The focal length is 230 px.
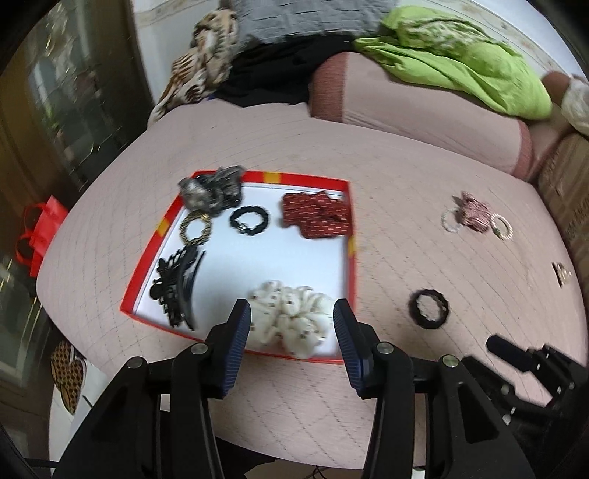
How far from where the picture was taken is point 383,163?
0.425 metres

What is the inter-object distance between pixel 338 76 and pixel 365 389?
2.267 feet

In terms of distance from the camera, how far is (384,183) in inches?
15.20

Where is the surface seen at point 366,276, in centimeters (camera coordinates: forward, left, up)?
(27.3, -9.2, -3.8)

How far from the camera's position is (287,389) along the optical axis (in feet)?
0.637

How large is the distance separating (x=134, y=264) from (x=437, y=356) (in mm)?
425

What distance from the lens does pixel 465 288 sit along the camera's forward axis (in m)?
0.256

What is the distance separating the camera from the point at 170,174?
1.342 feet

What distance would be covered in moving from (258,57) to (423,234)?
70.4cm

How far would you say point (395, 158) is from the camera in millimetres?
442

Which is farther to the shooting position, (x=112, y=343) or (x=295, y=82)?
(x=295, y=82)

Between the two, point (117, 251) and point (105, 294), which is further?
point (117, 251)

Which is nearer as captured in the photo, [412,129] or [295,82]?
[412,129]

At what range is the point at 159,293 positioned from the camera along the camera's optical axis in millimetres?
216

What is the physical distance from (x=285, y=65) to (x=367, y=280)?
2.166 feet

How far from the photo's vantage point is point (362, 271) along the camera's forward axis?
277 millimetres

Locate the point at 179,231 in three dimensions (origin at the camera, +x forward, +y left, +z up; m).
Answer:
(0.305, 0.168, 0.022)

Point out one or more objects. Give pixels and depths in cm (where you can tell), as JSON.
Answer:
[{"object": "red bag", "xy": [40, 231]}, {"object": "red-rimmed tray", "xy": [147, 258], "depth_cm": 26.0}, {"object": "gold tie", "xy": [184, 231]}, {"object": "black hair tie", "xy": [236, 221]}, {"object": "red dotted scrunchie", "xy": [317, 217], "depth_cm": 29.4}, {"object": "pink bolster", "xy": [423, 107], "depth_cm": 46.8}]
